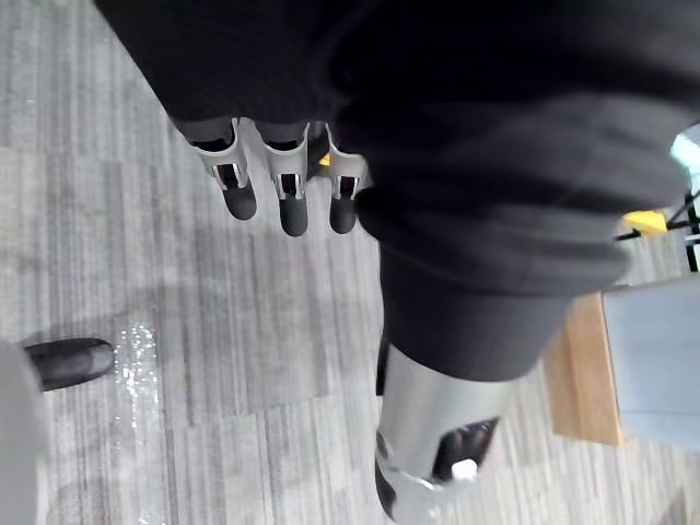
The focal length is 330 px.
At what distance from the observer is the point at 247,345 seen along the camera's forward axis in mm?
636

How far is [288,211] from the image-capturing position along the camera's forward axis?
0.599 ft

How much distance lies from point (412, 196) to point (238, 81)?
0.051 m

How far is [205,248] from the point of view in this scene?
2.041 ft

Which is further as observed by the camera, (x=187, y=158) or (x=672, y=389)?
(x=672, y=389)

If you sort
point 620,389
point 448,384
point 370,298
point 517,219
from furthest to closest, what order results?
point 620,389, point 370,298, point 448,384, point 517,219

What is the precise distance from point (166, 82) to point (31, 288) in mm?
598

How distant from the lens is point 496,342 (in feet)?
0.258

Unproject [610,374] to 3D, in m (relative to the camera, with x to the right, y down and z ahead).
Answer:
(0.862, 0.347, 1.127)

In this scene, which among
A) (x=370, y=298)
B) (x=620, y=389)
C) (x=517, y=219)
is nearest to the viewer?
(x=517, y=219)

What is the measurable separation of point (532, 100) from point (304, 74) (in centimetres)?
4.5

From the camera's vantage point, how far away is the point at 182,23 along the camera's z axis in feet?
0.211

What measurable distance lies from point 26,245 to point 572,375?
5.030ft

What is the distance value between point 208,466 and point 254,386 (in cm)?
14.4

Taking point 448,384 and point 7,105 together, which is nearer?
point 448,384

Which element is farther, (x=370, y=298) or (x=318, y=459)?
(x=370, y=298)

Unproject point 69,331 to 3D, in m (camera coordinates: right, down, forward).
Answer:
(-0.438, 0.090, 0.503)

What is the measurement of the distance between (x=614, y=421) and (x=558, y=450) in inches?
11.28

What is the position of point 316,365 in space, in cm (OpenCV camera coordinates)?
(-8.9, 20.0, 71.0)

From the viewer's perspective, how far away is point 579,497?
4.402ft

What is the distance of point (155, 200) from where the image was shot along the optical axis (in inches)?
23.49

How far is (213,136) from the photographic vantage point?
113 millimetres

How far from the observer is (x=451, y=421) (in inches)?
3.54
